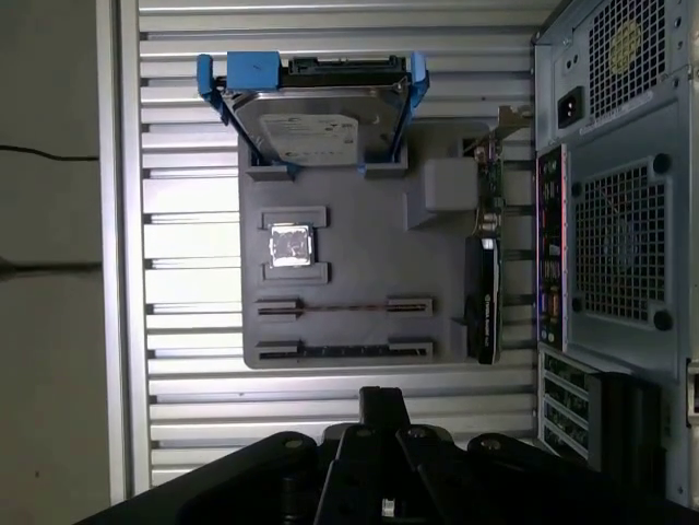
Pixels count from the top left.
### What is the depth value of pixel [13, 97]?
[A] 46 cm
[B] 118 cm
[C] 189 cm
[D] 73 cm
B

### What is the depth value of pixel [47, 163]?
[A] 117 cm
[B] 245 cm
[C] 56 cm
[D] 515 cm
A

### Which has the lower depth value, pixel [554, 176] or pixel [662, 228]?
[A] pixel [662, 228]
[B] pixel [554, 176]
A

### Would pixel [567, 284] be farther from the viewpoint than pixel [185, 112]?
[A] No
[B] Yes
A

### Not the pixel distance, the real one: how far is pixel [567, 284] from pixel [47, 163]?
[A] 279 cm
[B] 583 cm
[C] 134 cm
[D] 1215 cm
C

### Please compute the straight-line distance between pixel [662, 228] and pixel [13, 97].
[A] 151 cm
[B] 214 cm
A

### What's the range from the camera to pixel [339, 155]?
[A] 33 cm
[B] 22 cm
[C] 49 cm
A

